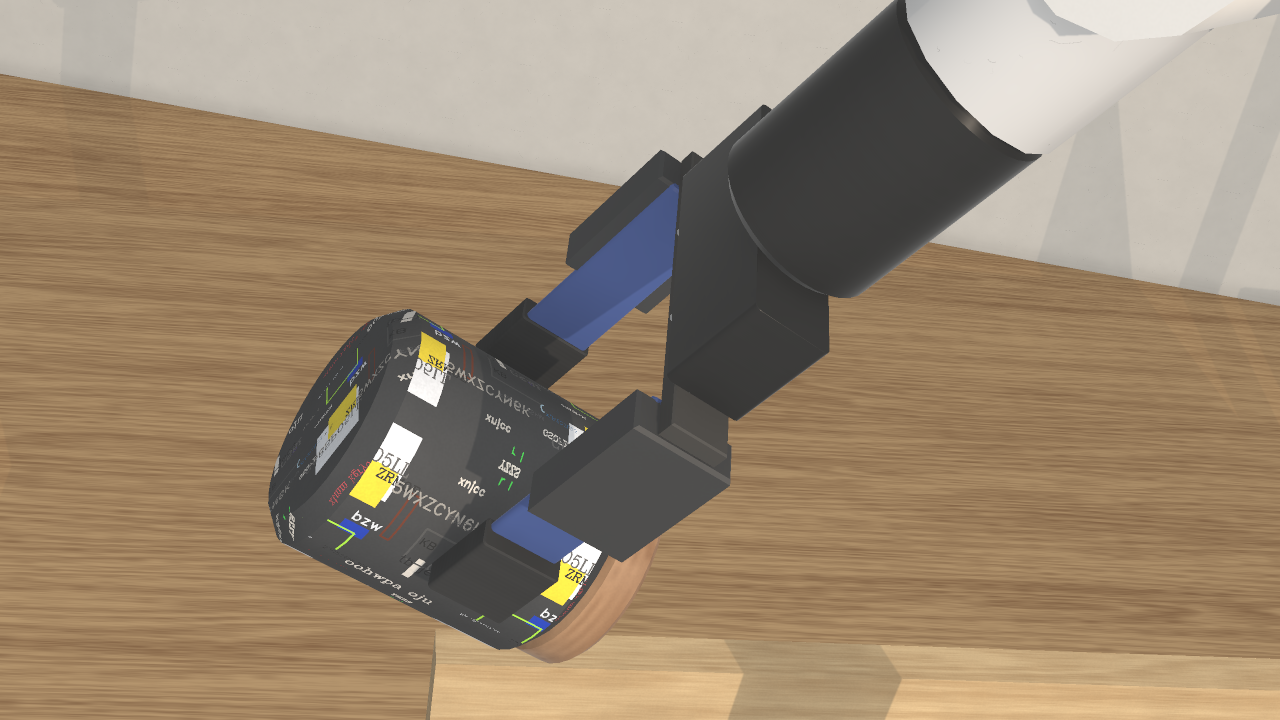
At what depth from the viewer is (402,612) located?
2.309 meters

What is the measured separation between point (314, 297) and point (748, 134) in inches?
105.86

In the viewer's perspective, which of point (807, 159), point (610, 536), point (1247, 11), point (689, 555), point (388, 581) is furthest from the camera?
point (689, 555)

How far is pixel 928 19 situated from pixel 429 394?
181 millimetres

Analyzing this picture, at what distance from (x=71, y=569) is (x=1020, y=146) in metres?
2.140

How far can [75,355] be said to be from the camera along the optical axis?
274.0 centimetres

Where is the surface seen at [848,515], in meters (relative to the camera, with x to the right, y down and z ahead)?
(0.345, 0.257, 2.676)

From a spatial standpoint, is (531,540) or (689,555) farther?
(689,555)

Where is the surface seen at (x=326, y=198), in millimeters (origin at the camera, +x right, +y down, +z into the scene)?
(-653, -336, 3370)

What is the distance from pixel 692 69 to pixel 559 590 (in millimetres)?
3077

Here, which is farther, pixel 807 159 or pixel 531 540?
pixel 531 540

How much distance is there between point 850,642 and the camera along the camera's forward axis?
240.0cm

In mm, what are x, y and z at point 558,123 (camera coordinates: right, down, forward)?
(-180, -522, 3573)

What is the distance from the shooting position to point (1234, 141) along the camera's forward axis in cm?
343.2

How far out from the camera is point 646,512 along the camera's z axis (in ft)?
1.383

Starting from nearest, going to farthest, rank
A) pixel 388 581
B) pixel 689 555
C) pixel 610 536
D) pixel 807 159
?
1. pixel 807 159
2. pixel 610 536
3. pixel 388 581
4. pixel 689 555

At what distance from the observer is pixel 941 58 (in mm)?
360

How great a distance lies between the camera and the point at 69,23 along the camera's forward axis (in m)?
3.575

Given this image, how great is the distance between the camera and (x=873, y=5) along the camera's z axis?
132.52 inches

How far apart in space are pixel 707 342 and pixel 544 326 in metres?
0.123

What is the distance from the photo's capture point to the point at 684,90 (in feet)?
11.494

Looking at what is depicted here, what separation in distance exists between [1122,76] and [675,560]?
7.167 ft

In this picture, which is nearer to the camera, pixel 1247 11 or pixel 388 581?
pixel 1247 11
